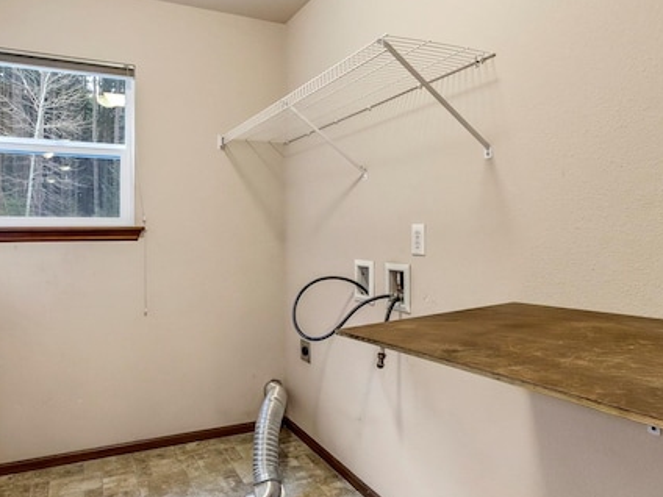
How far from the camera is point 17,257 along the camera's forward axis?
6.53ft

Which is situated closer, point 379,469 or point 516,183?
point 516,183

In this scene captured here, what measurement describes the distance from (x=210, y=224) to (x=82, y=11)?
4.20 feet

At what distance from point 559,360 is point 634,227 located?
496mm

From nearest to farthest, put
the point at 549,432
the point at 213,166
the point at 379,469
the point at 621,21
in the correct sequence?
the point at 621,21 → the point at 549,432 → the point at 379,469 → the point at 213,166

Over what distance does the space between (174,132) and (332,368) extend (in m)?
1.49

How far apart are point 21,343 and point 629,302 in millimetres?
2365

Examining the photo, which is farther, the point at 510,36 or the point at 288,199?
the point at 288,199

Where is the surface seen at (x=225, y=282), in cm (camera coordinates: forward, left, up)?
(253, 61, -19)

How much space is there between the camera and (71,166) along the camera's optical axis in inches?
84.1

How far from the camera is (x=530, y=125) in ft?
4.37

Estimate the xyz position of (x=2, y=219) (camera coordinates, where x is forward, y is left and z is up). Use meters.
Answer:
(1.98, 1.60, 0.14)

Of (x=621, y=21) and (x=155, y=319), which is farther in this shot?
(x=155, y=319)

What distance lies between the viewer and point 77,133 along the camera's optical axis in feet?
7.02

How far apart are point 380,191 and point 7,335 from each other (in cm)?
187

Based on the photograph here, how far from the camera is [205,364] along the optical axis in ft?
8.20

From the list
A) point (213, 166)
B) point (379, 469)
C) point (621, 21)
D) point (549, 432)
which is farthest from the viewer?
point (213, 166)

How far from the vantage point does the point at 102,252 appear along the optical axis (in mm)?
2188

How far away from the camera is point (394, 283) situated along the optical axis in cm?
184

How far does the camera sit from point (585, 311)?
4.04 ft

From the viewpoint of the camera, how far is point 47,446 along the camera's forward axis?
2.11m

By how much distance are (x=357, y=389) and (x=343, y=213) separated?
807 mm

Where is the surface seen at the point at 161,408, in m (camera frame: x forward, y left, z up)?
(2.38, 0.92, -0.86)
